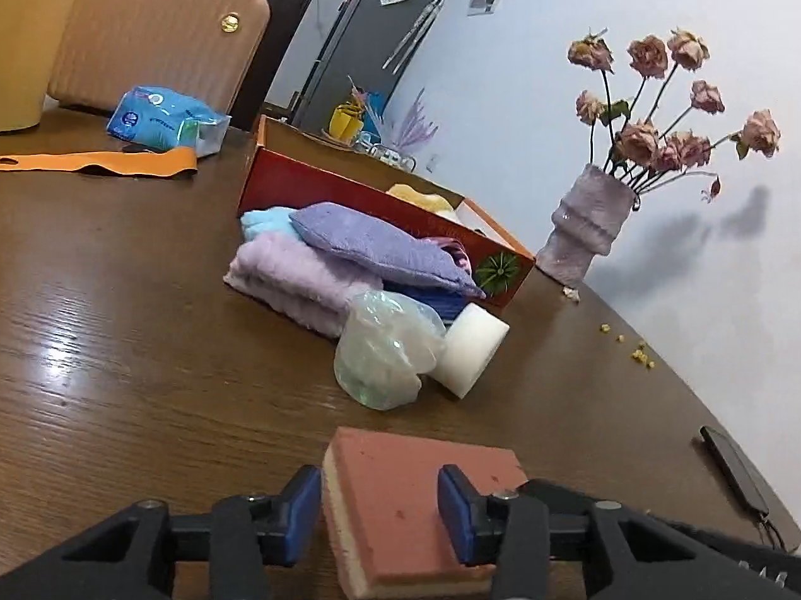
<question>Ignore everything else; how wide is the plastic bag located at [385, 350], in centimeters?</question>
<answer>roughly 5.5 cm</answer>
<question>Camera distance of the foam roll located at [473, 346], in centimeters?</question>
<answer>roughly 29.0 cm</answer>
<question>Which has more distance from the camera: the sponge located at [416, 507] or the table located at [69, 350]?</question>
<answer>the table</answer>
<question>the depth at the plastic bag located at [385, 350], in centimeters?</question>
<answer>roughly 25.1 cm</answer>
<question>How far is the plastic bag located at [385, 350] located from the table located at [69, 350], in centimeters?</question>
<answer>roughly 16.4 cm</answer>
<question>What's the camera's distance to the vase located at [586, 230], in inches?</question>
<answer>roughly 31.4 in</answer>
